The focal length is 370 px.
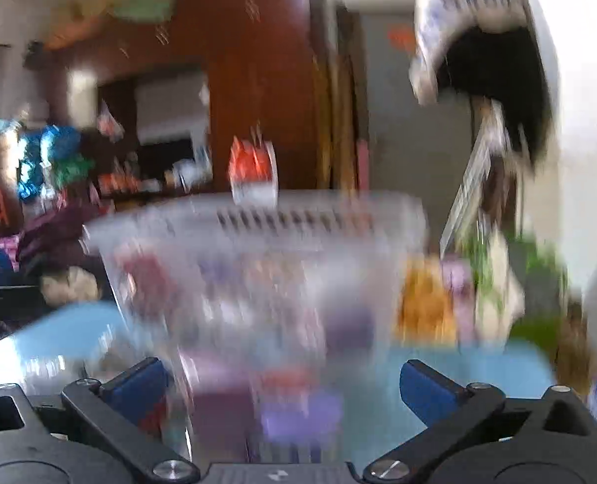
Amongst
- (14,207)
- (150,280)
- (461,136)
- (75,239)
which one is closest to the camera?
(150,280)

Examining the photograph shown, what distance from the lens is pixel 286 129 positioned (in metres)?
2.387

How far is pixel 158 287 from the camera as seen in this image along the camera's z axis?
0.279 m

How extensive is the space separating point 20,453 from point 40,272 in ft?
3.641

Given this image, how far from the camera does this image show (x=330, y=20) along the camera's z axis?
2.589 metres

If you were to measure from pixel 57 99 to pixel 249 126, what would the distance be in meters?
2.169

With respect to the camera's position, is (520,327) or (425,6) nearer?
(520,327)

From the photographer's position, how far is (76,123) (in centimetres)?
287.8

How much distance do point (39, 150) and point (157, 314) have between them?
338.0cm

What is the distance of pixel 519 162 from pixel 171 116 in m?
2.842

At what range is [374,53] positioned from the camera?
2.405 meters

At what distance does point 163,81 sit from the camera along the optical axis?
296.7cm

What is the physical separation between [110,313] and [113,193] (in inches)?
111.48

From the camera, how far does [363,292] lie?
0.722ft

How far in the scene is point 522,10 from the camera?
96.9 centimetres

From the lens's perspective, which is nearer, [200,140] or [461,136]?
[461,136]

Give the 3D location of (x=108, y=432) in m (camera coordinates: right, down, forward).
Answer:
(-0.038, 0.037, 0.059)

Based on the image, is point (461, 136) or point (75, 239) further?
point (461, 136)

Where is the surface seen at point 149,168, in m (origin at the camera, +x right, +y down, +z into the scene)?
(-1.297, -0.664, 3.026)

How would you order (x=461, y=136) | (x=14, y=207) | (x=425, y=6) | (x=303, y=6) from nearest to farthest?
1. (x=425, y=6)
2. (x=303, y=6)
3. (x=461, y=136)
4. (x=14, y=207)

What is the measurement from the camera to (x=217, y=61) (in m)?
2.395

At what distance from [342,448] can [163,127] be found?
3383 millimetres

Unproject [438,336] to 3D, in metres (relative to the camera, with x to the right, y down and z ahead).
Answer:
(0.349, 0.229, 0.845)
